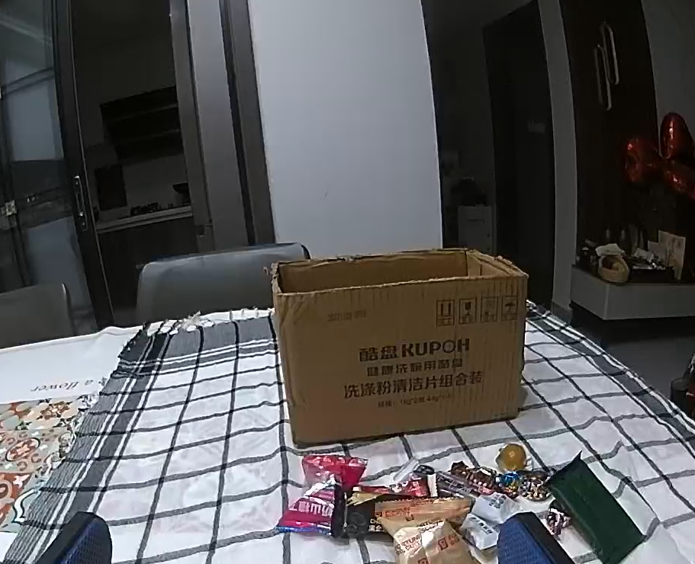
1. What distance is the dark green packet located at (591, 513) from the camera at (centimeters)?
28.3
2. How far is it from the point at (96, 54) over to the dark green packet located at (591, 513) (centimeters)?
421.2
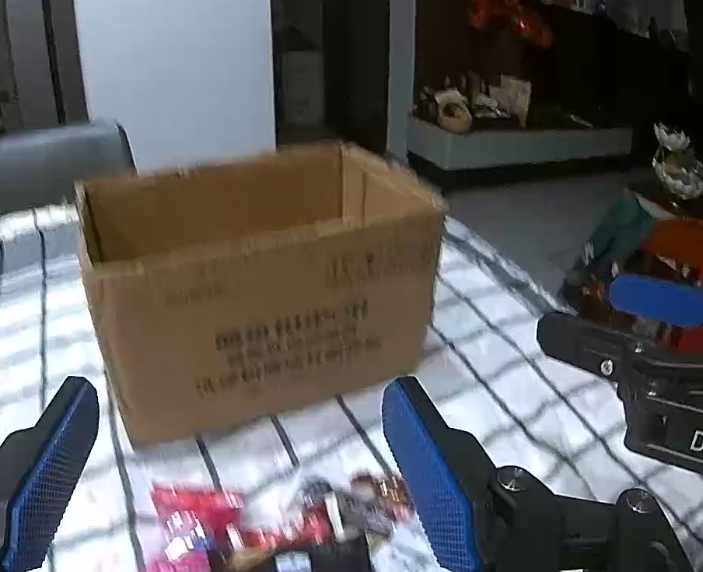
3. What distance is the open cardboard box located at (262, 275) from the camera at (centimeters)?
26.6
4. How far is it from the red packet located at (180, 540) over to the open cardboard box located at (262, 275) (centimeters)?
16.0
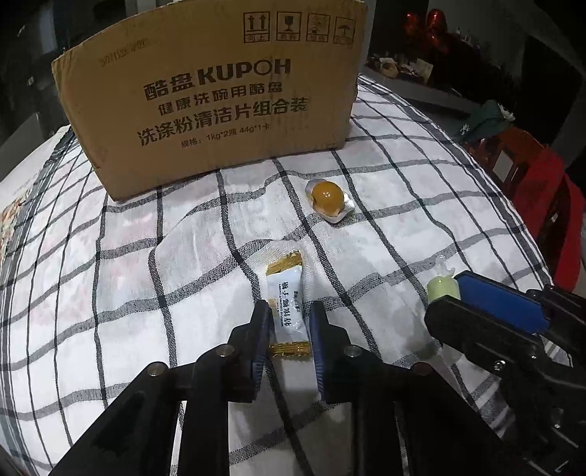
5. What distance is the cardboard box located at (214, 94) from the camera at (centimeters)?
13.4
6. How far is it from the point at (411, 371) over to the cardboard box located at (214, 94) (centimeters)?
19.1
